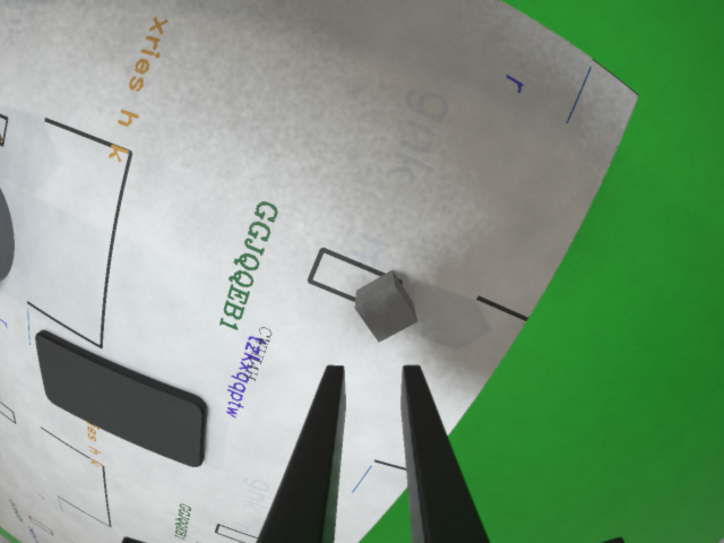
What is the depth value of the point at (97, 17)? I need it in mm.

155 mm.

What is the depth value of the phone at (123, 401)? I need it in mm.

234 mm.

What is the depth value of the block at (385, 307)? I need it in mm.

187 mm.

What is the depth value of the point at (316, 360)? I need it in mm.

224 mm.

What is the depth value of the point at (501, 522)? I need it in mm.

1379 mm.

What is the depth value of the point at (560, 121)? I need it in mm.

174 mm.

